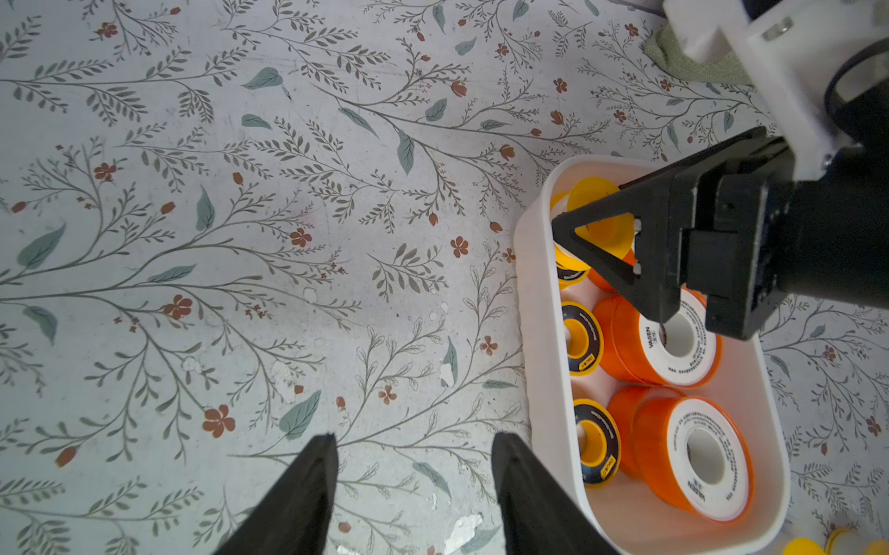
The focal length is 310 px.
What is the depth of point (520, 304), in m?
0.245
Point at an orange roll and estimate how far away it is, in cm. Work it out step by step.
Position in the image: (692, 457)
Edges: (642, 478), (744, 443)
Size in pixels = √((744 − 642)² + (478 − 443)²) = 108 px
Actual size ≈ 7.6 cm
Depth = focal length × actual size / size in pixels = 310 × 7.6 / 108 = 21.8 cm
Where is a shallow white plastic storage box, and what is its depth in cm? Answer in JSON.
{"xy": [643, 527], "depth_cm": 20.4}
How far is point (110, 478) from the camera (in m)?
0.181
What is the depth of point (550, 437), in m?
0.202
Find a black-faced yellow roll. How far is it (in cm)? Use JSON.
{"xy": [597, 428], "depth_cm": 22.9}
